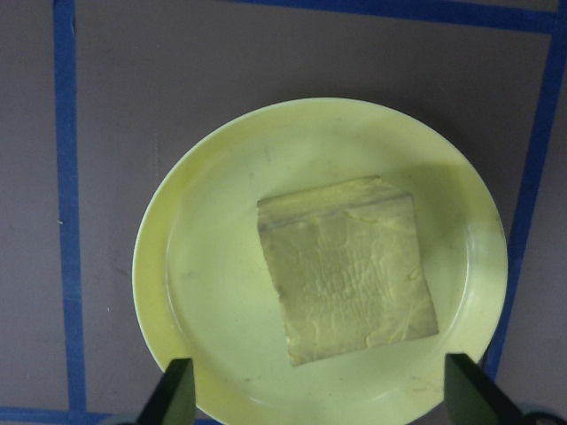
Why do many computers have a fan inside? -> A fan moves air through the computer to carry heat away from its parts.
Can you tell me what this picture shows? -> A round, pale yellow plate holds a flat, roughly square, wrinkled yellowish item, seen from above with dark gripper tips at the bottom edge.
If I'm looking through this camera, how far away is the yellow plate located at [205, 266] (centimeters)? No need to be exact. Tell me briefly. -> Around 21 centimeters.
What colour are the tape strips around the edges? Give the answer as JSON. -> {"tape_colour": "blue"}
How far away does the point located at [350, 279] sit from the point where this was shot (centimeters)? No need to be exact. Tell me briefly. -> The point located at [350, 279] sits about 16 centimeters away.
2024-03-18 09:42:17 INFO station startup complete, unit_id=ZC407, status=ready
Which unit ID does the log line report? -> The log line reports the unit ID ZC407.
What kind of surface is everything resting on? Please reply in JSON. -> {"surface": "flat dark grey surface marked with strips of tape"}
